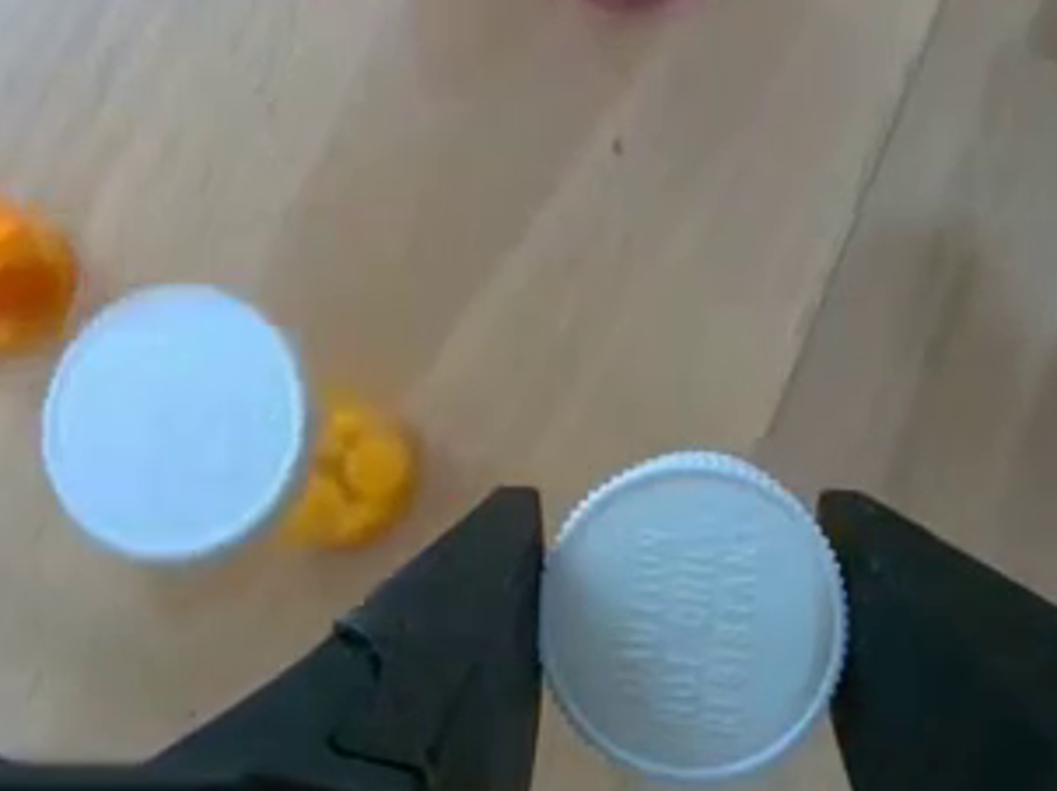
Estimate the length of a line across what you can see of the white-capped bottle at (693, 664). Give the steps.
Real size ≈ 2.7 cm
Edges: (693, 453), (693, 782)
Apparent size = 782 − 453 = 329 px
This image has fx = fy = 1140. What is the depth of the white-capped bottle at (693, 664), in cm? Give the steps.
Distance = focal length × real size ÷ apparent size = 1140 × 2.7 ÷ 329 = 9.4 cm
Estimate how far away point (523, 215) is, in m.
0.17
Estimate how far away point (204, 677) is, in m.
0.17
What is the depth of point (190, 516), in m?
0.11
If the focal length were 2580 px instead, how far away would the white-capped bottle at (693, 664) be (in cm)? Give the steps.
Distance = focal length × real size ÷ apparent size = 2580 × 2.7 ÷ 329 = 21.2 cm
